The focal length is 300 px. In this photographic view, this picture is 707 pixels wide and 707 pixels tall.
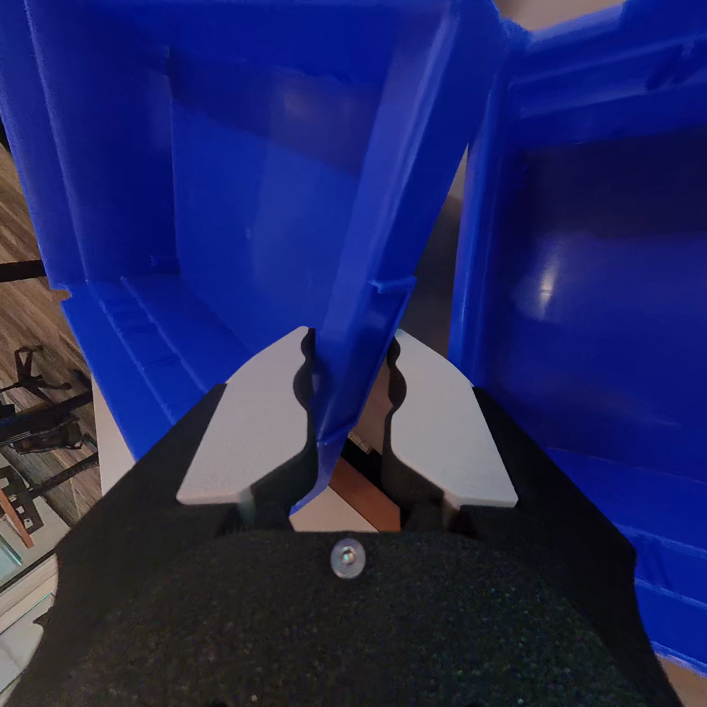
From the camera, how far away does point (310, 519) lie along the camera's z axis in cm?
28.3

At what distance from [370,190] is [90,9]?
251mm

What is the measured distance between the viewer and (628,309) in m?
0.16

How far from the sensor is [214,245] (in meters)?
0.25

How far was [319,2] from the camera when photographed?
83 mm

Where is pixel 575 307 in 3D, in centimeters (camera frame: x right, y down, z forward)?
(12.9, -2.7, 17.2)

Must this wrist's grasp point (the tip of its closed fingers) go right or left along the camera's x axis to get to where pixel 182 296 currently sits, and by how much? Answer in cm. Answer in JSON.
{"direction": "left", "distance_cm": 16.3}

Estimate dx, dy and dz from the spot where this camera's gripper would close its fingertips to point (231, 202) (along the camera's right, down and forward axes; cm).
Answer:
(-8.8, -10.1, 7.3)

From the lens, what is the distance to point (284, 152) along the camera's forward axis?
0.17m

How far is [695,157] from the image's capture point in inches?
5.17

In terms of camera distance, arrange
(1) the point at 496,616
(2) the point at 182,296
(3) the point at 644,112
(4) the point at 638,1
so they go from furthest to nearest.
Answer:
(2) the point at 182,296
(3) the point at 644,112
(4) the point at 638,1
(1) the point at 496,616

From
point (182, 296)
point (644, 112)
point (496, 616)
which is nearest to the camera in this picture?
point (496, 616)

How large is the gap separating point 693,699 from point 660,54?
436 millimetres

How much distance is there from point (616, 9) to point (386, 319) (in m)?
0.09

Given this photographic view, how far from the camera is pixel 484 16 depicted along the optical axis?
0.07 metres

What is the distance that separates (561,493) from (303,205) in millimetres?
175

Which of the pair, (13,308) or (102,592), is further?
(13,308)

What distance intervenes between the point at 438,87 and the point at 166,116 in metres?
0.27

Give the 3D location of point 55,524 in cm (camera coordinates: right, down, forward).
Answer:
(-477.1, 274.1, 475.4)

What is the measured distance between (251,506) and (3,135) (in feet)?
5.51

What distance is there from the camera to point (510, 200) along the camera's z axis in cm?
16.7

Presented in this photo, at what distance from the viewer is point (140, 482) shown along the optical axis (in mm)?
64

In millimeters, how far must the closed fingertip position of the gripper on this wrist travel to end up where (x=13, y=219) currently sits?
3067

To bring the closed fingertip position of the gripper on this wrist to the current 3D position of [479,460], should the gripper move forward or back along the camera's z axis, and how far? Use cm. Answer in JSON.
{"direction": "back", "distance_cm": 7.3}

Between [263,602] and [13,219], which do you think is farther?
[13,219]

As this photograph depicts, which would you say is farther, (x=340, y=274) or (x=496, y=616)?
(x=340, y=274)

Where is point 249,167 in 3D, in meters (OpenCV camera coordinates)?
(-0.068, -0.121, 0.194)
